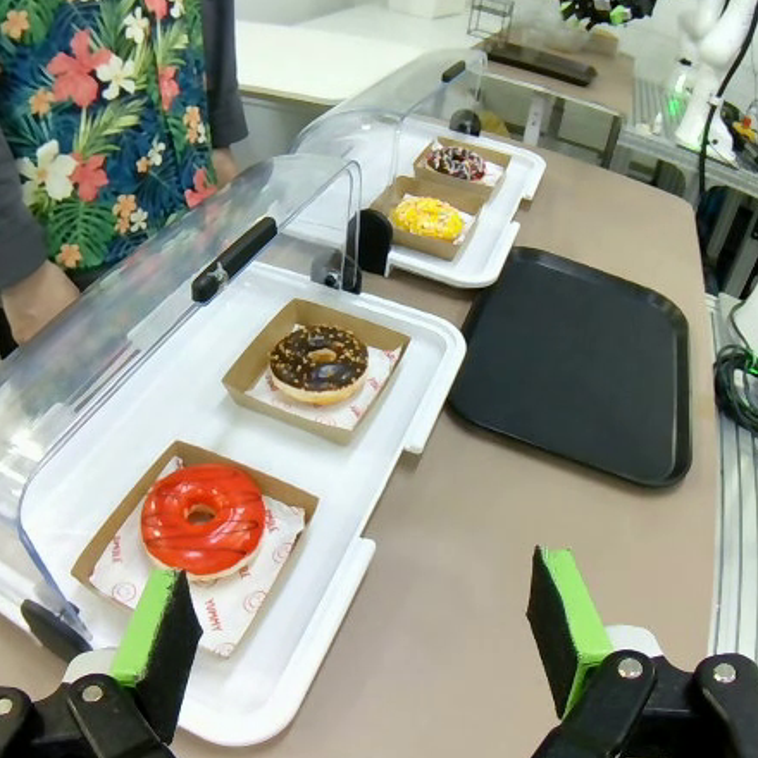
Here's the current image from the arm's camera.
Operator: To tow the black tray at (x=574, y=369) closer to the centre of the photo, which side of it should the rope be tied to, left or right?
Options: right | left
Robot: left
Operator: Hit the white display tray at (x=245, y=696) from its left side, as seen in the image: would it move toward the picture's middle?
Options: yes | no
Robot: yes
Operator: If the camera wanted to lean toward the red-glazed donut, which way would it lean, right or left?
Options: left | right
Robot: left
